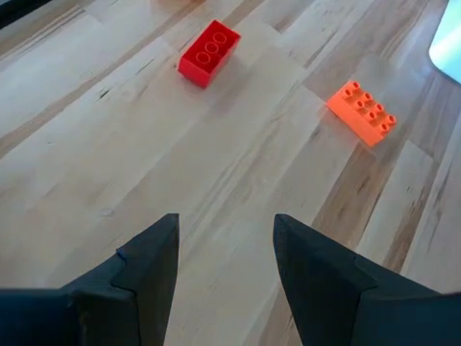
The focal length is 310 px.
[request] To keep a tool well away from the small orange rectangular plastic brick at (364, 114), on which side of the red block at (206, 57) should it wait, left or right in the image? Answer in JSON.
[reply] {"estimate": "left"}
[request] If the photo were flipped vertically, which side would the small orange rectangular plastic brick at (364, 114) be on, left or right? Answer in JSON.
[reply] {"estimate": "right"}
